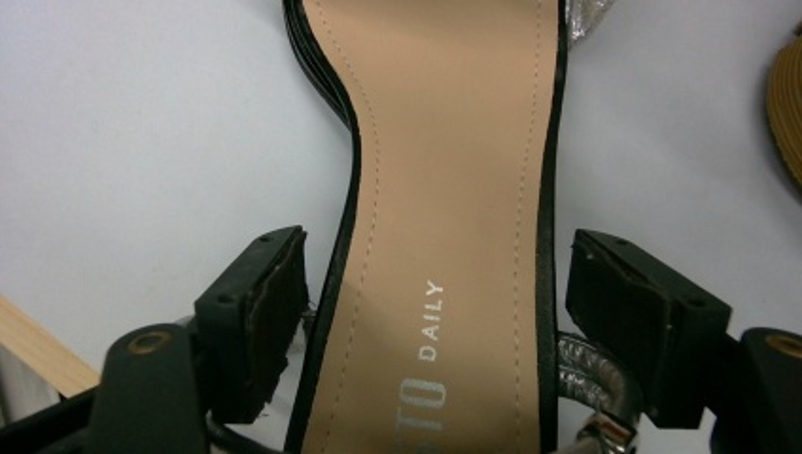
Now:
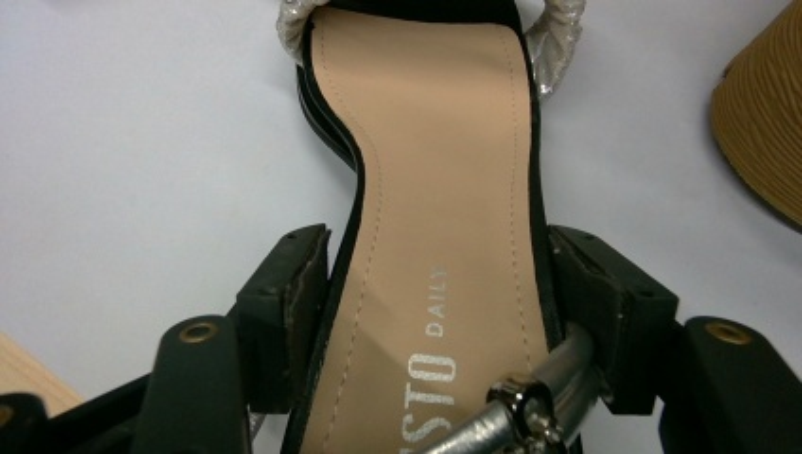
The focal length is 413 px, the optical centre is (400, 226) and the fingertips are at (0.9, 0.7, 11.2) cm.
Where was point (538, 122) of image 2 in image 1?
[562, 78]
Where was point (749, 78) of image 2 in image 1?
out of view
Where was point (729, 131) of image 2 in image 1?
[786, 103]
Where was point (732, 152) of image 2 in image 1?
[783, 130]
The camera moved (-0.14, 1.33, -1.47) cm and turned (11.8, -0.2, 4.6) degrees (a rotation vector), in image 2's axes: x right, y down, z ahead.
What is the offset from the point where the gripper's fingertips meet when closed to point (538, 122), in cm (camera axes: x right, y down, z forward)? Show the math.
In image 1: (562, 78)
Lens distortion: small
Corrected for the turn = (562, 78) rotated by (-11.8, 0.2, -4.6) degrees = (547, 157)
Parallax in y = 157 - 122 = 35 px
Pixels from centre = 157 - 226 = -69 px
Depth = (focal length * move down - pixels from centre * move ahead) / parallax = (413 * 1.33 - (-69) * (-1.47)) / 35 = (549.29 - 101.43) / 35 = 447.86 / 35 = 12.8 cm
Right of the camera = (x - centre x) * depth / focal length = (538 - 400) * 12.8 / 413 = 4.3 cm
Down from the camera = (y - centre y) * depth / focal length = (122 - 226) * 12.8 / 413 = -3.2 cm
Offset = (right, down, depth) - fingertips = (4.3, -3.2, 12.8) - (0.9, 0.7, 11.2) = (3.4, -3.9, 1.6) cm
Is that point where the fingertips would close? no
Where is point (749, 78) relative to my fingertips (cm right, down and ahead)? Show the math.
In image 1: out of view, so can't triangulate
Estimated depth: about 12.9 cm
Right of the camera = (x - centre x) * depth / focal length = (749 - 400) * 12.9 / 413 = 10.9 cm
Down from the camera = (y - centre y) * depth / focal length = (78 - 226) * 12.9 / 413 = -4.6 cm
Offset = (right, down, depth) - fingertips = (10.9, -4.6, 12.9) - (0.9, 0.7, 11.2) = (10.0, -5.3, 1.7) cm
Is that point where the fingertips would close? no
